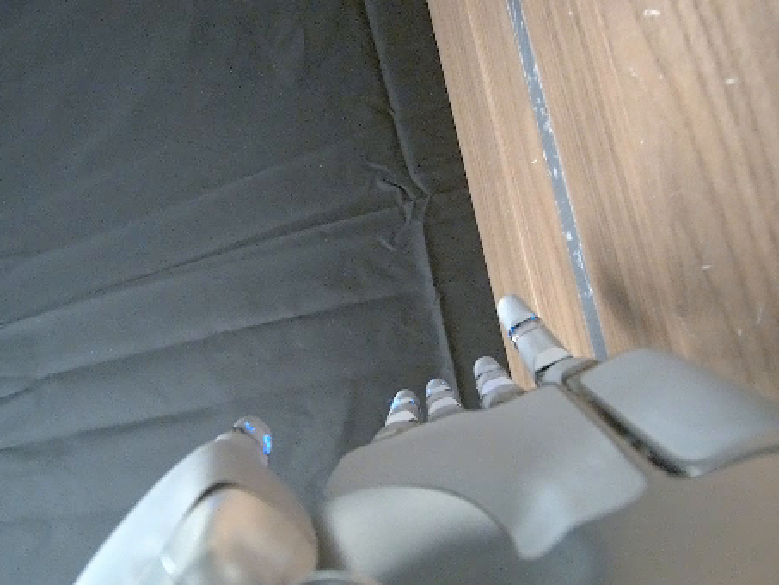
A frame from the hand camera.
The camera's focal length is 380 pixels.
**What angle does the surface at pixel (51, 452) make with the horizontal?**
90 deg.

